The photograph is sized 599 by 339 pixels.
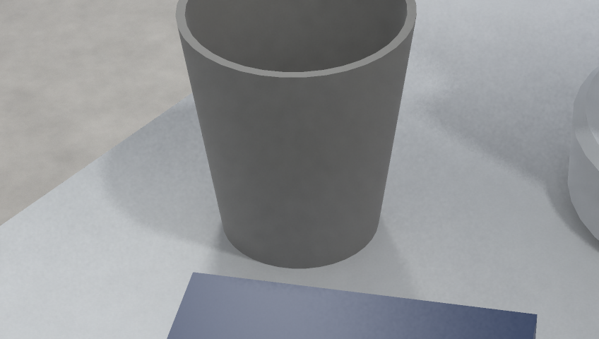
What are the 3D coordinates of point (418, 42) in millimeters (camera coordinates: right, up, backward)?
(46, 49, -794)

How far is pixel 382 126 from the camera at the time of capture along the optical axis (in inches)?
25.94

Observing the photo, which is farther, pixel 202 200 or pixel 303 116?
pixel 202 200

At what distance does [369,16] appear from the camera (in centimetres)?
68.5

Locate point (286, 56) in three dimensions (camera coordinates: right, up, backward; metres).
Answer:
(-0.004, 0.038, -0.703)

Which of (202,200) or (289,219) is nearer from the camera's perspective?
(289,219)

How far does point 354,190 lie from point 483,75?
12.6 centimetres

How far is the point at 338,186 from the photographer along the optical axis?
66.3 cm

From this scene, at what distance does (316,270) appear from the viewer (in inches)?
26.99

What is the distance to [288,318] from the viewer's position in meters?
0.595

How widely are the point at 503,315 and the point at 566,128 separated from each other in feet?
0.550

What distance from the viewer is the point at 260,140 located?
0.647 m

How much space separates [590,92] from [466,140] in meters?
0.057

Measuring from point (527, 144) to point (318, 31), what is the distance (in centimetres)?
9.4

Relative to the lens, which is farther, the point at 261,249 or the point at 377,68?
the point at 261,249

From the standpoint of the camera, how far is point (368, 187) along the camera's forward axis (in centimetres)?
67.3

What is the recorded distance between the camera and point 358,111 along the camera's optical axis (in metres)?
0.643

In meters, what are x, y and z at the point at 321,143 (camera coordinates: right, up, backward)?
(0.007, 0.008, -0.647)

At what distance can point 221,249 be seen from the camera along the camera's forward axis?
69.5cm

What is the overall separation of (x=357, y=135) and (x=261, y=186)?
1.44 inches

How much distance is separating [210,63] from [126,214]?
0.312ft
